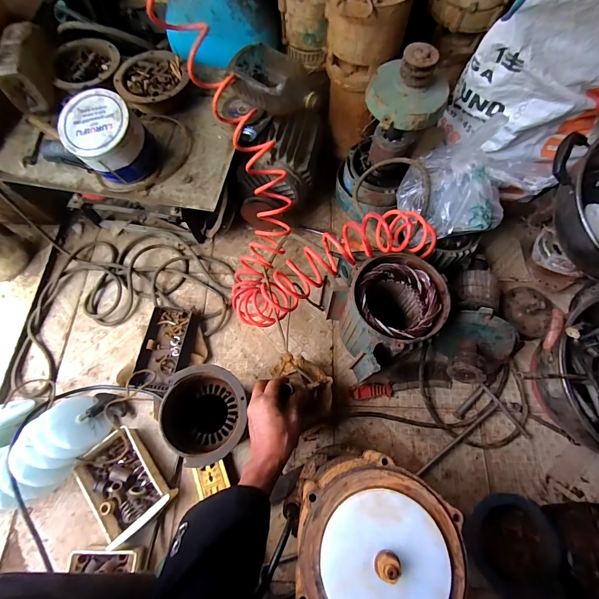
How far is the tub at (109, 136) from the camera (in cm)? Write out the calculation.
Endpoints: (72, 97), (141, 182)
Real span ≈ 19.9 cm
Span in pixels = √((141 − 72)² + (182 − 97)²) = 109 px
Focal length ≈ 320 px
Depth = focal length × real span / span in pixels = 320 × 19.9 / 109 = 58.4 cm
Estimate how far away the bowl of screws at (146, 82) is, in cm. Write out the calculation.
Endpoints: (113, 81), (189, 81)
Real span ≈ 16.2 cm
Span in pixels = 189 − 113 = 76 px
Depth = focal length × real span / span in pixels = 320 × 16.2 / 76 = 68.2 cm
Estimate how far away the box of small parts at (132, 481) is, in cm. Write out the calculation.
Endpoints: (93, 447), (147, 524)
Real span ≈ 17.6 cm
Span in pixels = √((147 − 93)² + (524 − 447)²) = 94 px
Depth = focal length × real span / span in pixels = 320 × 17.6 / 94 = 59.9 cm
